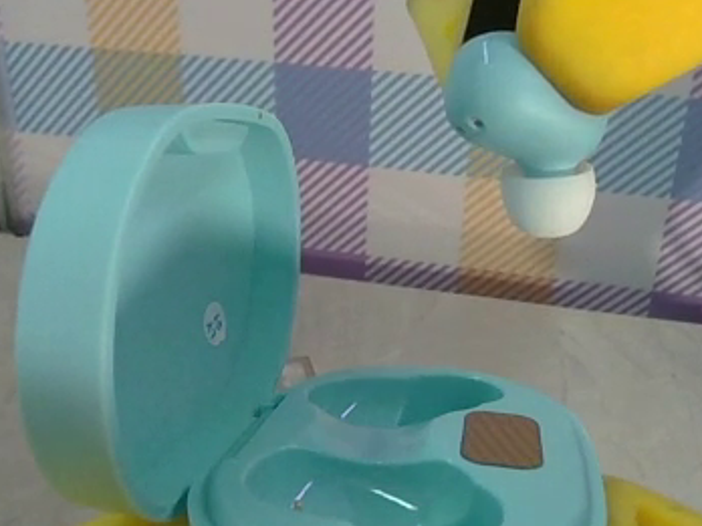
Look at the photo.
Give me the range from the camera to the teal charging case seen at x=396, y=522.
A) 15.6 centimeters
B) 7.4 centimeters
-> B
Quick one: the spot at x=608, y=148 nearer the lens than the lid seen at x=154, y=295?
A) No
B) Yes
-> A
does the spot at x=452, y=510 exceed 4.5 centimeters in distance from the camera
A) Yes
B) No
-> A
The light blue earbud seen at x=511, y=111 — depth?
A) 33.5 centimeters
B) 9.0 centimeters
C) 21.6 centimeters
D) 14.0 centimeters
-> B
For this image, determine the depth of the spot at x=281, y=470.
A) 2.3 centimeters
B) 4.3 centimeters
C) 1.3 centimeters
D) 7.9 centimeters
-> D
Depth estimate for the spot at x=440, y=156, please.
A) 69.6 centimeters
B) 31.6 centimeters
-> A
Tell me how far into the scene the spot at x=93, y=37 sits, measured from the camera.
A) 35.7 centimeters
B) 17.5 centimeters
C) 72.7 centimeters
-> C
